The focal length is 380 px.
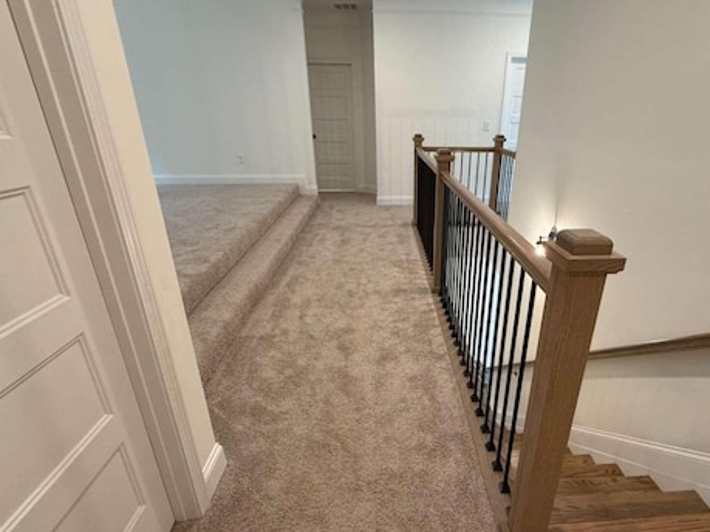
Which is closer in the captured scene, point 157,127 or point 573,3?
point 573,3

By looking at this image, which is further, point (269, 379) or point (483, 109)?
point (483, 109)

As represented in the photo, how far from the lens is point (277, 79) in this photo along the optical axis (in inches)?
201

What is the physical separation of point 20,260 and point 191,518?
3.06 feet

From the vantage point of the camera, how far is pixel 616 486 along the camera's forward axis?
1550 mm

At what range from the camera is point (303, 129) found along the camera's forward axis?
5272 millimetres

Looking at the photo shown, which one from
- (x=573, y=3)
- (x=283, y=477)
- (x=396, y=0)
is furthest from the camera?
(x=396, y=0)

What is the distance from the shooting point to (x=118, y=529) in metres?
1.03

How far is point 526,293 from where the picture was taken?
3.60m

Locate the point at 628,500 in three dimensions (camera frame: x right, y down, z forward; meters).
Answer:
(1.08, 0.92, 1.29)

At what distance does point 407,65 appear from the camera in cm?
518

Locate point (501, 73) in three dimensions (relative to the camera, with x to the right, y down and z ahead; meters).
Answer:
(2.05, -2.62, 5.08)

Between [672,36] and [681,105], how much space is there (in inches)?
14.1

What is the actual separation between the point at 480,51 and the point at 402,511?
550 cm

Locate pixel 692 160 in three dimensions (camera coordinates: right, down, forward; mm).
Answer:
(1444, -452, 1442)

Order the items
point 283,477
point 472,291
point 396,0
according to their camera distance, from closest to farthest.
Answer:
point 283,477
point 472,291
point 396,0

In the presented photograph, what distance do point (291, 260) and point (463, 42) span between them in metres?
3.79

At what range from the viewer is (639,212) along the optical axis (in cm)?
180

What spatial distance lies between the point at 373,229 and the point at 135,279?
362cm

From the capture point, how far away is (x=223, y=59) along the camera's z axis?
5.09m

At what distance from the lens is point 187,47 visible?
5082 mm

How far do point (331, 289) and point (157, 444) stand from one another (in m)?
1.88

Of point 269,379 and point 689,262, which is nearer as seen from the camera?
point 689,262
